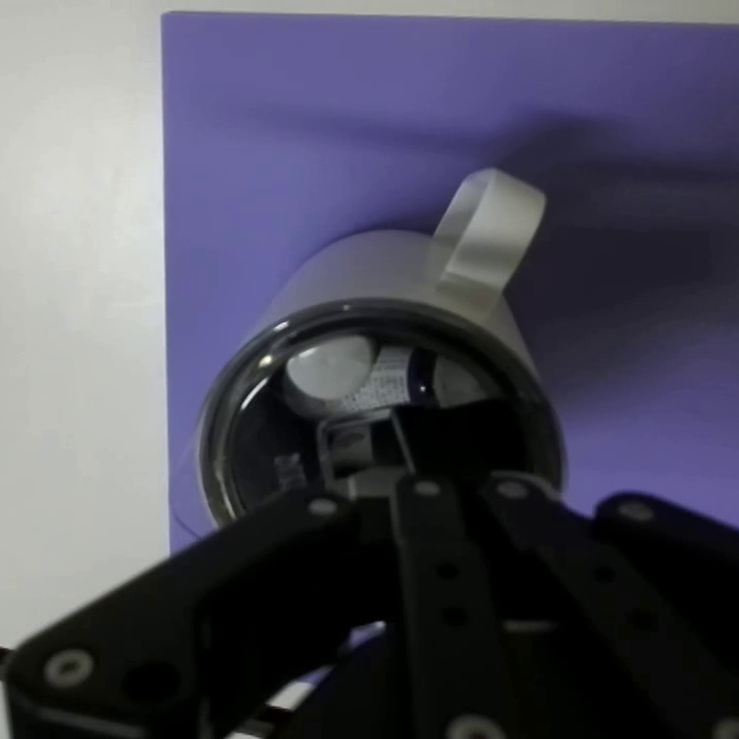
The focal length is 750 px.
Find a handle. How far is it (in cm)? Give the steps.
Position in the image: (487, 229)
Endpoints: (451, 296), (514, 178)
Span in pixels = √((514 - 451)² + (296 - 178)²) = 134 px
True span ≈ 3.1 cm
Distance from the camera = focal length · true span / span in pixels = 750 · 3.1 / 134 = 17.4 cm
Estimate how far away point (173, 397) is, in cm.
28.4
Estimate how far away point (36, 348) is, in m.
0.288
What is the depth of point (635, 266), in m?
0.241
